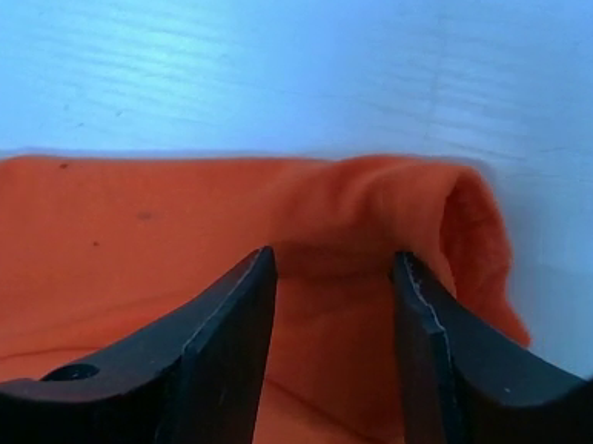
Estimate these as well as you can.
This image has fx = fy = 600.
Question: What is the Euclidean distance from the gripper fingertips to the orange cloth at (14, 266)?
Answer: 105 mm in a straight line.

